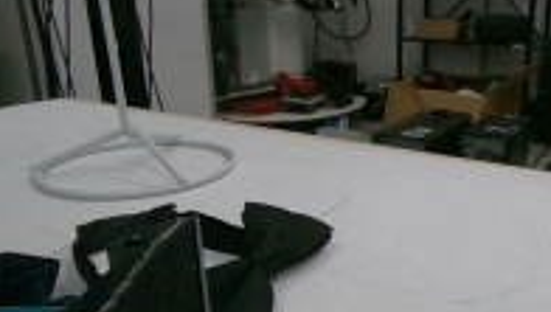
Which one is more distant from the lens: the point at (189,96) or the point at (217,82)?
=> The point at (217,82), I'd say.
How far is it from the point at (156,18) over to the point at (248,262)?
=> Roughly 1.99 meters.
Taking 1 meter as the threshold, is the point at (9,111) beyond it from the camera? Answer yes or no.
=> No
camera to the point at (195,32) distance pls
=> That's 2.32 meters.
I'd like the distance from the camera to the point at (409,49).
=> Depth: 3.38 meters.
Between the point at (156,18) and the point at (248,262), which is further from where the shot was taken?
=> I'd go with the point at (156,18).
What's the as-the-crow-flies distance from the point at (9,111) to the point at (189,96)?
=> Around 1.64 meters, point to point.
